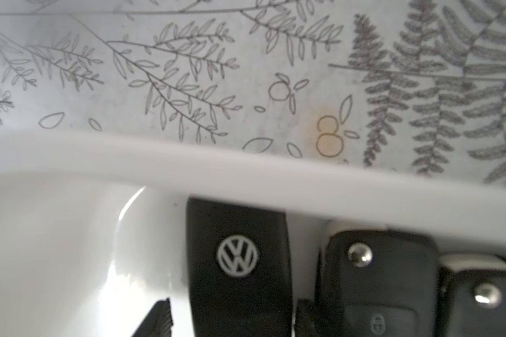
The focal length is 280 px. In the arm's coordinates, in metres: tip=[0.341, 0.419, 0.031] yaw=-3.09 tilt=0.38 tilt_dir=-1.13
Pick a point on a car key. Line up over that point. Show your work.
Car key: at (239, 286)
Spot straight below the gripper: (234, 316)
Offset right in the picture ≈ 0.002 m
Offset up in the picture ≈ 0.013 m
Picture right, in the arm's axes = (cos(yaw), sin(yaw)) = (cos(-3.09), sin(-3.09)) = (-0.999, -0.052)
Picture up, in the arm's axes = (-sin(yaw), cos(yaw)) = (0.052, -0.999)
Move = offset right × picture right + offset up × picture up = 0.002 × (-0.999, -0.052) + 0.013 × (0.052, -0.999) = (-0.001, -0.013) m
New position = tip + move = (0.341, 0.419) + (-0.001, -0.013) = (0.340, 0.406) m
Length of the move = √((-0.001)² + (-0.013)²) = 0.013 m
Already lined up (within 0.02 m)? 0.013 < 0.02, so yes
